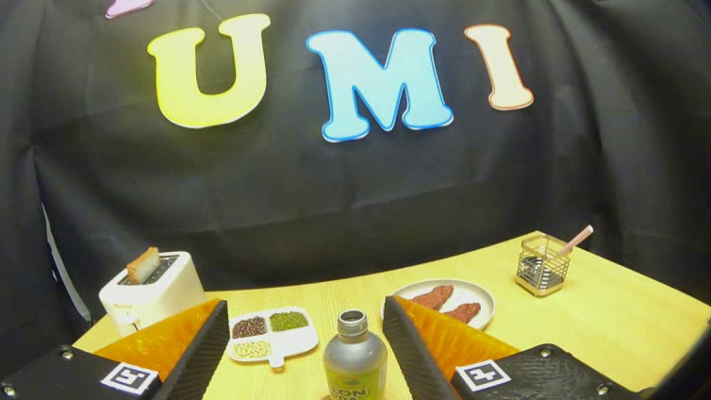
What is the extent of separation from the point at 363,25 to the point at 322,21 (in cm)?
10.5

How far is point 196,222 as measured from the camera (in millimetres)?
648

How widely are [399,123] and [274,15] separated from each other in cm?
43.8

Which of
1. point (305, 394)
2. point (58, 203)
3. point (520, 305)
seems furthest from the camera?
point (58, 203)

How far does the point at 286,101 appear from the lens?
647 millimetres

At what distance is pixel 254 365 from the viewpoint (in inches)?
16.03

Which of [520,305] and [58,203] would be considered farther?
[58,203]

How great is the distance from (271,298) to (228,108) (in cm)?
49.4

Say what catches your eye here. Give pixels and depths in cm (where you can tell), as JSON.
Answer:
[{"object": "plate", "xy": [459, 296], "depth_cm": 52.9}, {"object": "wire holder", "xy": [541, 265]}, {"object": "white divided dish", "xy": [272, 334], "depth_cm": 47.2}, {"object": "white toaster", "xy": [153, 288], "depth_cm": 36.4}, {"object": "wooden table", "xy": [601, 321]}, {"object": "small silver bottle", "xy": [355, 364], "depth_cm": 22.5}]

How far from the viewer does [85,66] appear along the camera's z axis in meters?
0.511

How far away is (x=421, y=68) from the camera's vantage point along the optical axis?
70.3 centimetres

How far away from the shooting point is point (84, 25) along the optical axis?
1.582ft

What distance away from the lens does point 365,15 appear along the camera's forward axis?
656mm

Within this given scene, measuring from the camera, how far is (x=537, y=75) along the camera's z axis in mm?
777

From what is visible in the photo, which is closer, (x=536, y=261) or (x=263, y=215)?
(x=536, y=261)

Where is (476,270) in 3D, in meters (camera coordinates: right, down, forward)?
(0.273, 0.179, 0.638)

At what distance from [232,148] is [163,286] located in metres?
0.386

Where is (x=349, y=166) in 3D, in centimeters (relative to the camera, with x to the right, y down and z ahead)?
(-1.3, -8.7, 69.9)
